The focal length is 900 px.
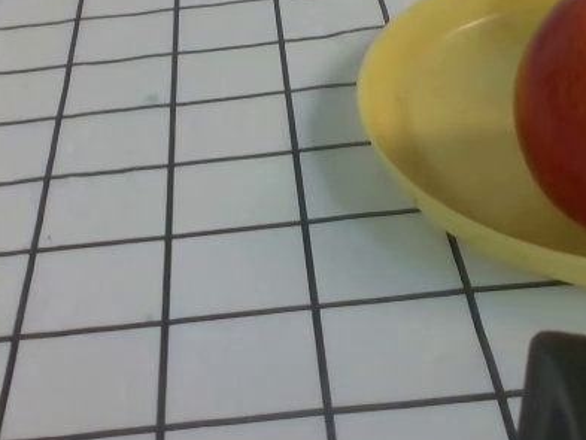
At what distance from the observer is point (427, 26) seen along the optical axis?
37.2cm

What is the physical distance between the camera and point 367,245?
0.989ft

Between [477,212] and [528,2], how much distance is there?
12.6 centimetres

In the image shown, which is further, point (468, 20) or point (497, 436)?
point (468, 20)

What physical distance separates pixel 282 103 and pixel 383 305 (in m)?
0.115

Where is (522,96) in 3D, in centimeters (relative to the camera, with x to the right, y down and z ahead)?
(6.9, -3.8, 27.7)

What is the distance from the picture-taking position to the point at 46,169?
0.348 meters

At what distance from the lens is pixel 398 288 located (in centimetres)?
28.7

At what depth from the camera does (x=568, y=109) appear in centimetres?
25.8

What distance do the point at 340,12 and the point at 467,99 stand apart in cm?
8.9

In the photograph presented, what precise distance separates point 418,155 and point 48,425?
0.158 metres

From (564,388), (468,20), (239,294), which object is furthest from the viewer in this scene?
(468,20)

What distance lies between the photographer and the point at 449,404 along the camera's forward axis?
0.254 meters

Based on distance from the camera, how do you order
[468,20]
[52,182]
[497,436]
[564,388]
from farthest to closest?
1. [468,20]
2. [52,182]
3. [497,436]
4. [564,388]

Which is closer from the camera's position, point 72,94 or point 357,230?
point 357,230

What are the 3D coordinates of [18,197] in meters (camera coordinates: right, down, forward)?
(-0.104, -0.008, 0.337)

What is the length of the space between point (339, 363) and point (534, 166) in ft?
0.281

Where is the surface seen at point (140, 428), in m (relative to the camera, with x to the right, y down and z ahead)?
(-0.043, 0.060, 0.257)

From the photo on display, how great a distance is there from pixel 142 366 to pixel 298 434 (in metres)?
0.054

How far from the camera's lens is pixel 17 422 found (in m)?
0.262

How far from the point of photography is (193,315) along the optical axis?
286 mm

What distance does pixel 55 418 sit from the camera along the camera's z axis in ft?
0.860
